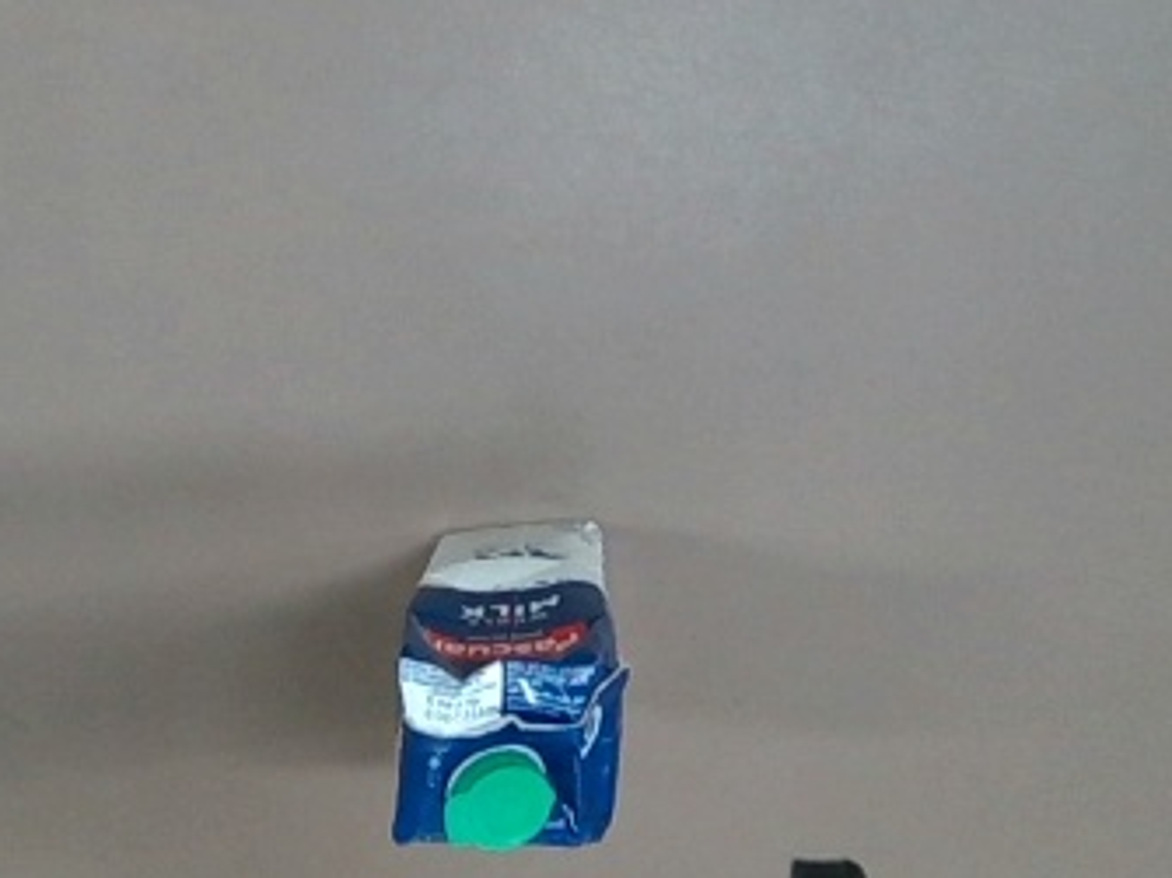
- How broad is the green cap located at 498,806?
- 34mm.
